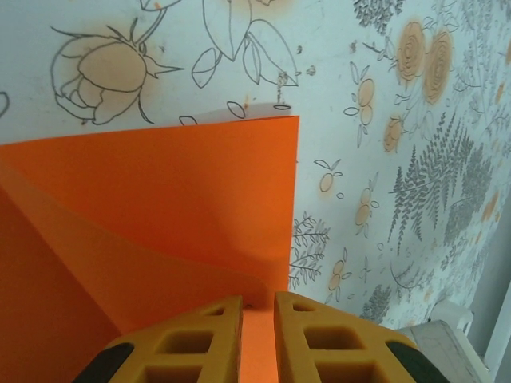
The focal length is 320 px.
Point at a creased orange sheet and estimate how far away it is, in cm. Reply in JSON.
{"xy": [165, 221], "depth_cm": 7.3}
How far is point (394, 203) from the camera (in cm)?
18.6
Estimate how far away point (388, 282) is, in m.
0.217
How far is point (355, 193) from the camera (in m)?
0.149
